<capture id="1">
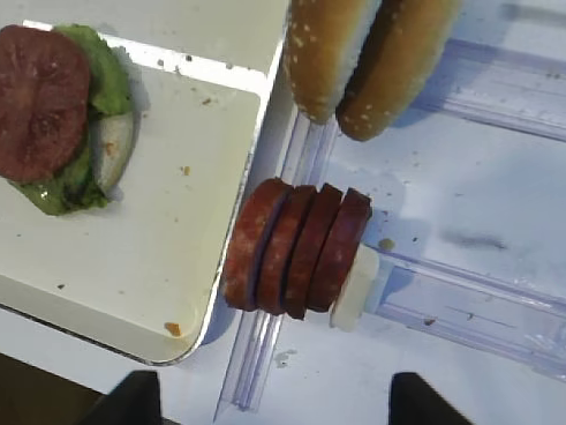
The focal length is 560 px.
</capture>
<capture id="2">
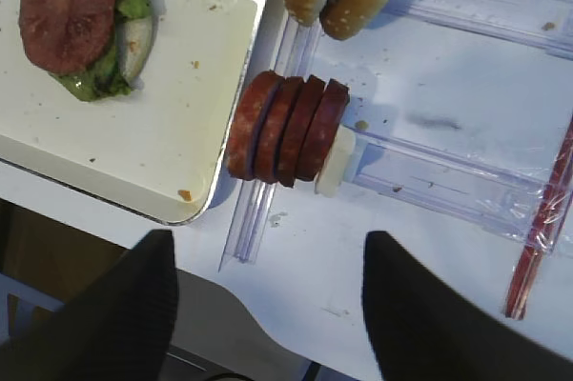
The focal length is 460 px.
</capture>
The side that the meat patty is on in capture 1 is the left.
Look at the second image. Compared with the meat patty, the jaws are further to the right in the image.
